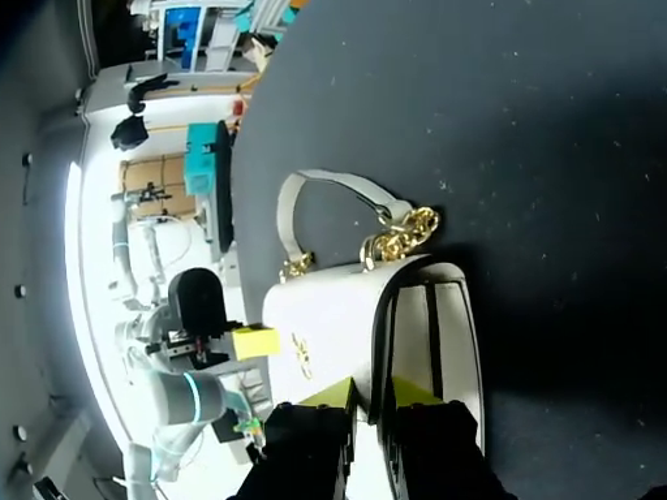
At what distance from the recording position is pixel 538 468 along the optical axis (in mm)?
68

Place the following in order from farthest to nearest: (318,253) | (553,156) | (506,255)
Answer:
(318,253), (506,255), (553,156)

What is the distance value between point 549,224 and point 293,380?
0.19m

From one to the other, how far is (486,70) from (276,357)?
256 mm

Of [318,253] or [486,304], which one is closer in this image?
[486,304]

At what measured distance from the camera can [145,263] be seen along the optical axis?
1.86 metres

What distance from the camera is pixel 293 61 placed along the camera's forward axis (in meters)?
0.28

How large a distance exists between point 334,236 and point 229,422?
3.41m

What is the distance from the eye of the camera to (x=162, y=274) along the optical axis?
193.9 cm

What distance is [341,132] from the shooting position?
193mm

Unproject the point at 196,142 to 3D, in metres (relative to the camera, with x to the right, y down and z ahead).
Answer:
(-0.715, -0.555, 1.213)

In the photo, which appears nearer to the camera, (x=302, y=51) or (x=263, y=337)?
(x=263, y=337)

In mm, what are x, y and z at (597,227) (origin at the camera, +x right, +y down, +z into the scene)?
(84, -10, 58)

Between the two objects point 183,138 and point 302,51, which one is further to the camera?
point 183,138

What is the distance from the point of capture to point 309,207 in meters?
0.25

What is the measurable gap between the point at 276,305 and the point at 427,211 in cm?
15.6

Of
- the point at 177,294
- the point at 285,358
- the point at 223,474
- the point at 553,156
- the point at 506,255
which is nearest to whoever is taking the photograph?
the point at 553,156

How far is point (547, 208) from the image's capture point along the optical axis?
0.247 feet

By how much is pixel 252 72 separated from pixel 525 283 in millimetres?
3646

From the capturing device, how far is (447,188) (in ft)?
0.38

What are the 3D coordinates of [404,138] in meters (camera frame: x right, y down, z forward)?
(0.037, -0.061, 0.138)

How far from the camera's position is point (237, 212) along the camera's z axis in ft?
2.08

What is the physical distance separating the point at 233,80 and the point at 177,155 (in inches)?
44.10
